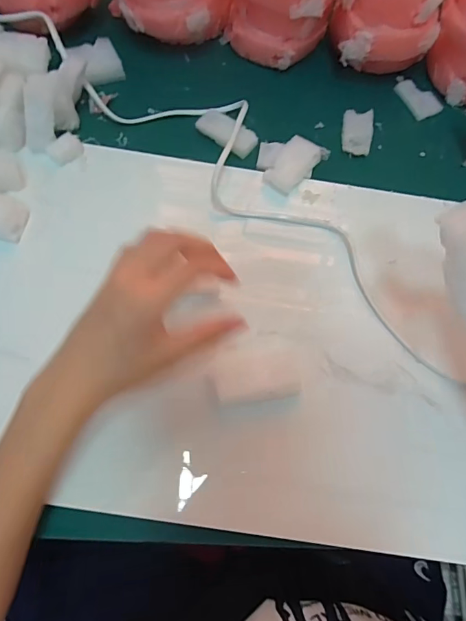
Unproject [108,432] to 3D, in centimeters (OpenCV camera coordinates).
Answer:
(-8.9, 8.8, 29.7)

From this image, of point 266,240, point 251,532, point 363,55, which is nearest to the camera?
point 251,532

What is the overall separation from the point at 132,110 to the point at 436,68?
31.9 cm

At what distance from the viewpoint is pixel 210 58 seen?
0.439 metres

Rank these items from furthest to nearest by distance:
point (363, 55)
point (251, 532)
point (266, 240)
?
point (363, 55), point (266, 240), point (251, 532)

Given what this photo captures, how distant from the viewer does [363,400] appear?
1.045 ft

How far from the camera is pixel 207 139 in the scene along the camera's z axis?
39.7 centimetres

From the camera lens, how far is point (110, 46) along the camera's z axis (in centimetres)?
40.8

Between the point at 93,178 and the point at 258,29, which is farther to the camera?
the point at 258,29

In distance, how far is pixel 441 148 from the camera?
0.416 meters

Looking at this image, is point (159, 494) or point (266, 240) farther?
point (266, 240)

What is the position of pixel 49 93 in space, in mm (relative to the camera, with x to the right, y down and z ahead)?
(-155, -185, 350)

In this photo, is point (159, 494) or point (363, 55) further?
point (363, 55)

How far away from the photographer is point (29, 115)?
1.156 ft

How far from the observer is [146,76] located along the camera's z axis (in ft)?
1.385

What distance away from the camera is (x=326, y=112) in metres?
0.424

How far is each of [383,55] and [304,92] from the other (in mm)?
80

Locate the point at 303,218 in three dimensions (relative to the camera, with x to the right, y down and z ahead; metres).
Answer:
(0.062, -0.081, 0.365)

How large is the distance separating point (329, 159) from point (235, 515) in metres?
0.325

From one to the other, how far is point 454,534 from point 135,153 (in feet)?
1.336

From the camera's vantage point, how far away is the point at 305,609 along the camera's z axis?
0.301 metres

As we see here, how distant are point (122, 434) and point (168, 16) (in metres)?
0.380

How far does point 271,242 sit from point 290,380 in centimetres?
12.1
